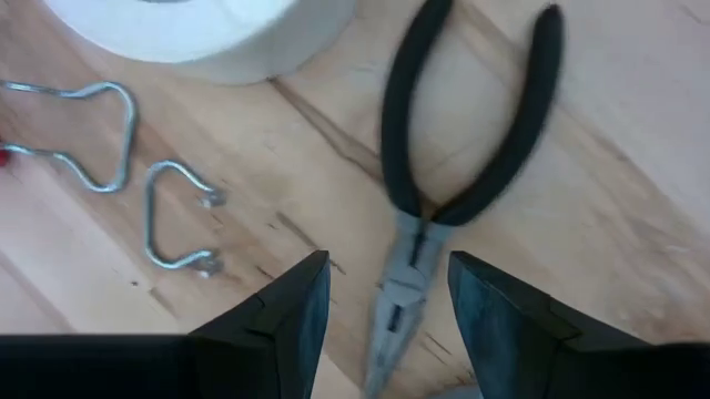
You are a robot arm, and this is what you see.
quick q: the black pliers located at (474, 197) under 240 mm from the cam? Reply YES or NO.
YES
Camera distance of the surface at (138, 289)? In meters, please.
0.16 m
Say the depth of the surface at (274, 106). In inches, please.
6 in
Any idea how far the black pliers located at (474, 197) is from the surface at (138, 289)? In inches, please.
6 in
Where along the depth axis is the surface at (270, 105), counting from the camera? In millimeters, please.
141 mm
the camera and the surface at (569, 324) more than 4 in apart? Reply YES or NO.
NO
